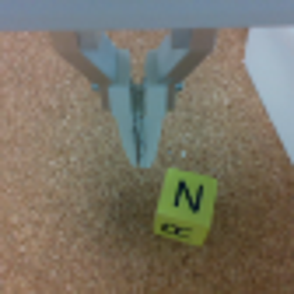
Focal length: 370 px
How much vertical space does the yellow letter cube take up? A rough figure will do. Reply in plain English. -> Its top is 3 cm up.
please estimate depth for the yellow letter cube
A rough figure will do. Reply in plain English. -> Estimated at 23 cm.
